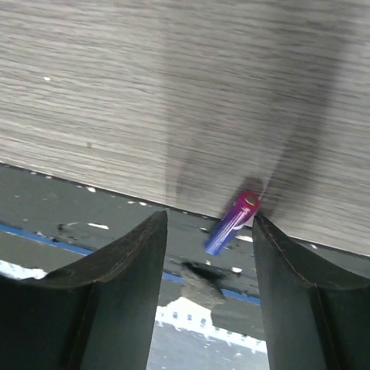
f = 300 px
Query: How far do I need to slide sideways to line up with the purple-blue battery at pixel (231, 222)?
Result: right 0.011 meters
